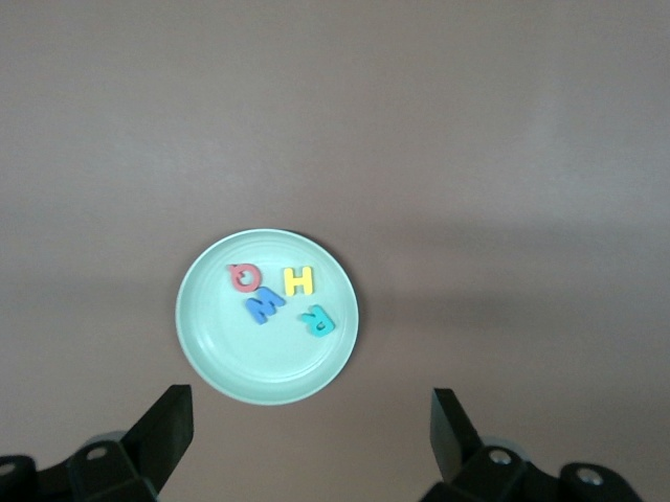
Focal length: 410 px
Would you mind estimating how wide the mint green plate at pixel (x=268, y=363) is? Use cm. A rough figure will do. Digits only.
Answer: 20
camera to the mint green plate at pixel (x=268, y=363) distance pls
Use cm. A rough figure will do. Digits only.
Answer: 47
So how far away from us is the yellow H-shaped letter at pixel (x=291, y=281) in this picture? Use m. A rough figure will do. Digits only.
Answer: 0.46
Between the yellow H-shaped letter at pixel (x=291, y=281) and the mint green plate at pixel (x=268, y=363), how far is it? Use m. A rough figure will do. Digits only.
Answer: 0.10
